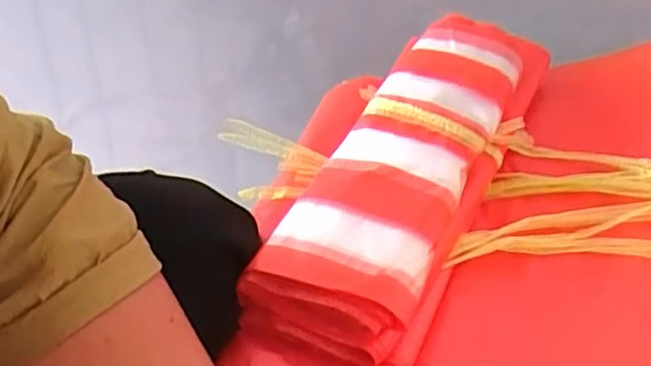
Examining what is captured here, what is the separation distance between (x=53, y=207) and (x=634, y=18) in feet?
2.320

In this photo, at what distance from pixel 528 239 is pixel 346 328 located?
16.0cm

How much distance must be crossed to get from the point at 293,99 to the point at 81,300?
3.670 ft

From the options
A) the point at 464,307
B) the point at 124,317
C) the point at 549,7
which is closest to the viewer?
the point at 124,317

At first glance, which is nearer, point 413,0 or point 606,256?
point 606,256

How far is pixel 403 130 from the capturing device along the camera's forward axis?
456mm

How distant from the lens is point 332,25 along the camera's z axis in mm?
1070

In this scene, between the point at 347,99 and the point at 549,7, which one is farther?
the point at 549,7

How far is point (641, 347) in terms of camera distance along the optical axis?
0.387 metres

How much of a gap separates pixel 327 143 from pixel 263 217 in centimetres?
13.2

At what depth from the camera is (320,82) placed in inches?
49.82

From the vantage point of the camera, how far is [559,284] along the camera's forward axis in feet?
1.404

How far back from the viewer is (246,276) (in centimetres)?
39.9

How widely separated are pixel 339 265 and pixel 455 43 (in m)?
0.253

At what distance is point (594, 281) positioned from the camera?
0.427 meters

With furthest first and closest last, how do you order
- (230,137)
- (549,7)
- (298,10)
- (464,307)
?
(298,10) > (549,7) > (230,137) > (464,307)

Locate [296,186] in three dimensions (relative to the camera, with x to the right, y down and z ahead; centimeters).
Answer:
(-2.3, 0.3, 50.7)

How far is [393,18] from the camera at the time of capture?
916 mm

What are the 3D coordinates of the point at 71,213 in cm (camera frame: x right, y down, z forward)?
(-12.6, 1.5, 31.4)

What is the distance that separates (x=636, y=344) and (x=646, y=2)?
50.0 cm

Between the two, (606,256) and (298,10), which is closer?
(606,256)

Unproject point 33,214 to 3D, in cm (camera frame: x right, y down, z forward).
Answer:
(-14.1, 1.5, 30.7)

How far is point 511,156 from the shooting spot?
507mm
